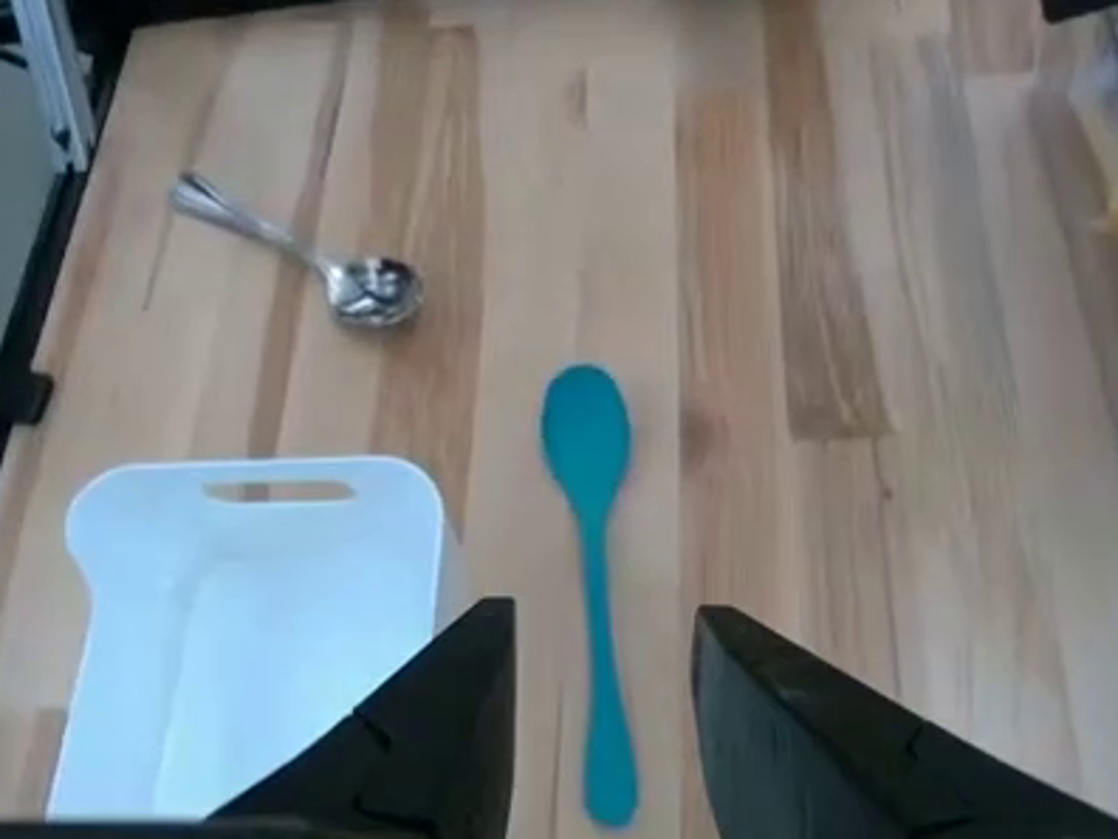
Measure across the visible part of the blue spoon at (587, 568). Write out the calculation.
Actual size: about 17.6 cm
Endpoints: (584, 365), (592, 817)
Apparent size = sqrt((592 - 584)^2 + (817 - 365)^2) = 452 px
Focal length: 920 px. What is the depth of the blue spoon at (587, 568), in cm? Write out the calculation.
Depth = focal length * actual size / apparent size = 920 * 17.6 / 452 = 35.8 cm
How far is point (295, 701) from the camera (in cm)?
36.1
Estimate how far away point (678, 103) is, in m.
0.451
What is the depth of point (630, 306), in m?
0.408
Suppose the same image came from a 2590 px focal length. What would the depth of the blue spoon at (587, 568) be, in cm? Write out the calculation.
Depth = focal length * actual size / apparent size = 2590 * 17.6 / 452 = 100.8 cm
